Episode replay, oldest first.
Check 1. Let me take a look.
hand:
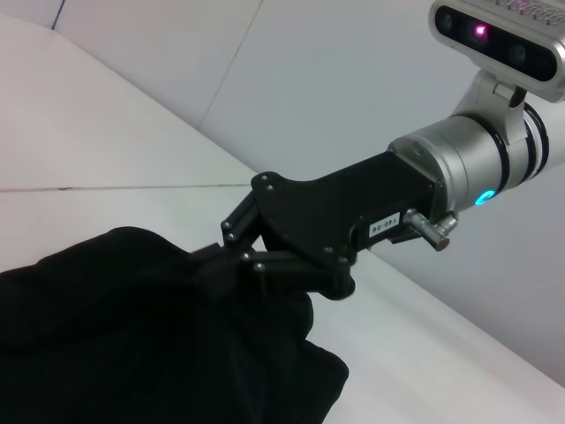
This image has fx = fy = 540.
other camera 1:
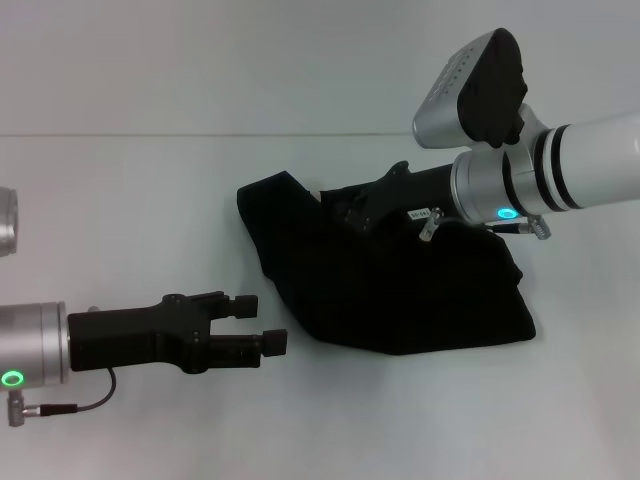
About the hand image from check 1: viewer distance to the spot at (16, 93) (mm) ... 671
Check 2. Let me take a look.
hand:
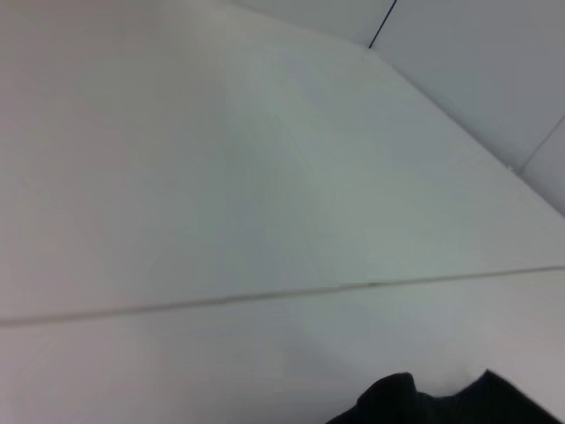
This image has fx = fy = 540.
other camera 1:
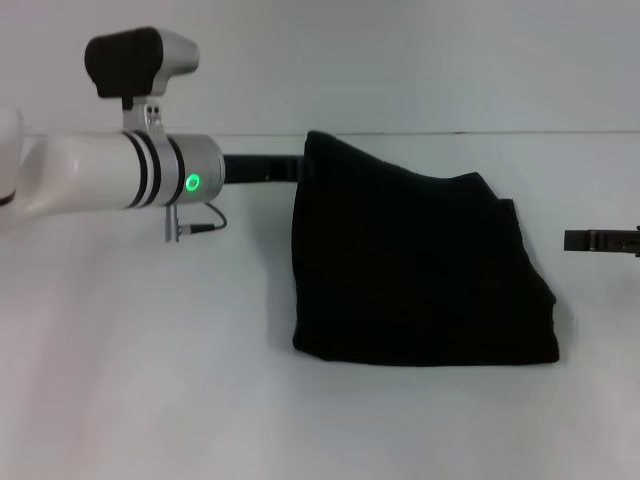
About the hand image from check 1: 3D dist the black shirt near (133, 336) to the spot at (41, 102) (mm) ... 462
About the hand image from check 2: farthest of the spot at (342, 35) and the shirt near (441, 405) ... spot at (342, 35)
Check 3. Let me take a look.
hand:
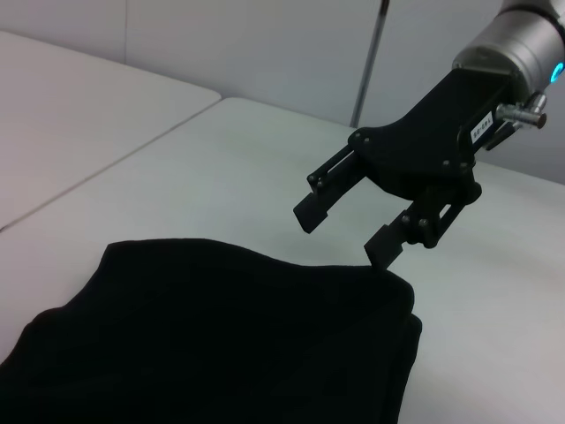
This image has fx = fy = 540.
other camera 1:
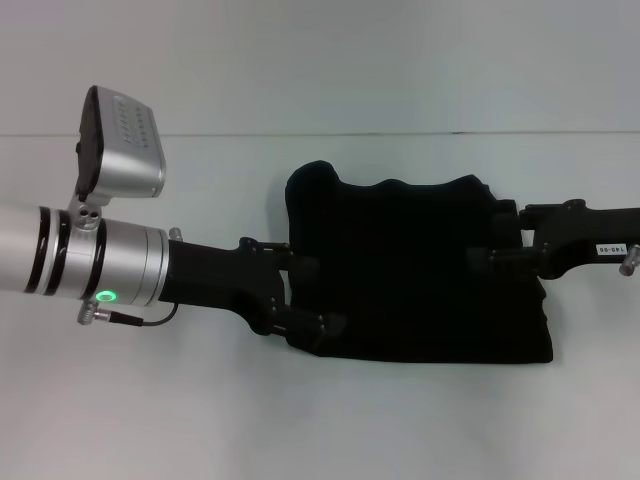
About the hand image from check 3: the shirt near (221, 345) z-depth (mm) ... 353
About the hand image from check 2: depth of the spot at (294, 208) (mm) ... 470
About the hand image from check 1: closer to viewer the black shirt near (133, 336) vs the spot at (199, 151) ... black shirt near (133, 336)
